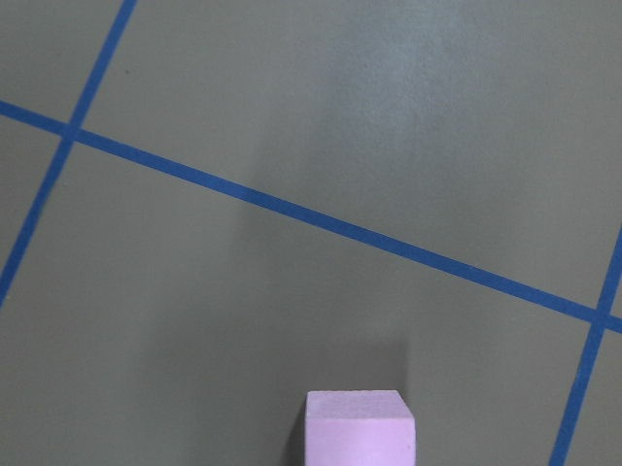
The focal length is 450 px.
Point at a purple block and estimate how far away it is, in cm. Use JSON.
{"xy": [353, 427], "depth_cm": 24.6}
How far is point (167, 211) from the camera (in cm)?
32.0
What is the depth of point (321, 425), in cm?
24.7
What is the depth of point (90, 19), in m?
0.336
